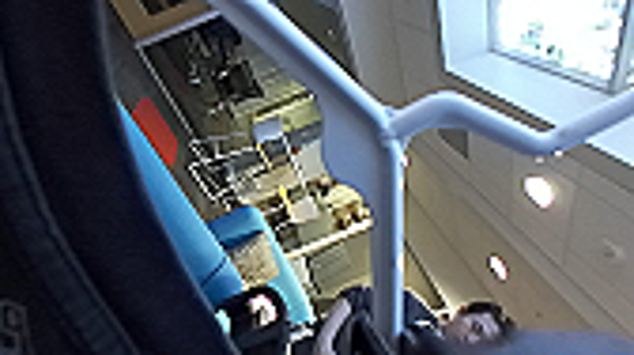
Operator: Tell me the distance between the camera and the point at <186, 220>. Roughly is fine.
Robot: 1040 mm
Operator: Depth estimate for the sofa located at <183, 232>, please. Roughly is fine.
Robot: 1032 mm
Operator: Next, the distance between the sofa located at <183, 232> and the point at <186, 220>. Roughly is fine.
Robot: 36 mm
